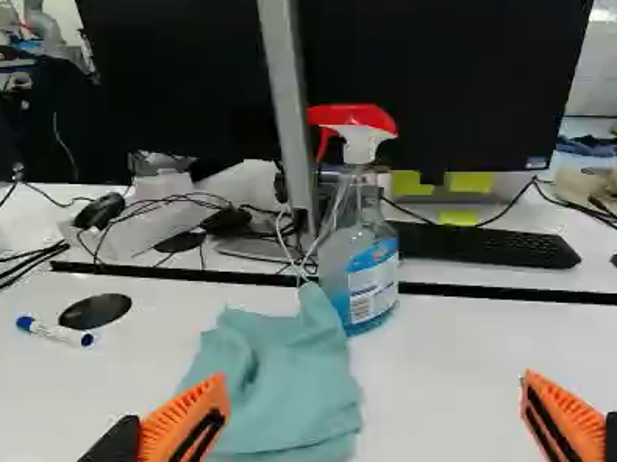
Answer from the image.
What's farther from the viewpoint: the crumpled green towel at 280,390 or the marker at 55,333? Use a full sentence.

Between the crumpled green towel at 280,390 and the marker at 55,333, the greater distance from the camera belongs to the marker.

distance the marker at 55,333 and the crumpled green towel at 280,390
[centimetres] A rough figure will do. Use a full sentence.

The marker at 55,333 and the crumpled green towel at 280,390 sit about 34 cm from each other.

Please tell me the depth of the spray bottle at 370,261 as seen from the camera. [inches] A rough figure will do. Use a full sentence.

The spray bottle at 370,261 sits 17 in from the camera.

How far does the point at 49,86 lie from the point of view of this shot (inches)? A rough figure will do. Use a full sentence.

The estimated depth of the point at 49,86 from the camera is 135 in.

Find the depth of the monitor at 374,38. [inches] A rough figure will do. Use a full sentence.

In camera coordinates, the monitor at 374,38 has a depth of 22 in.

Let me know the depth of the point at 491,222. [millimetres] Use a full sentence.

The point at 491,222 lies at roughly 744 mm from the camera.

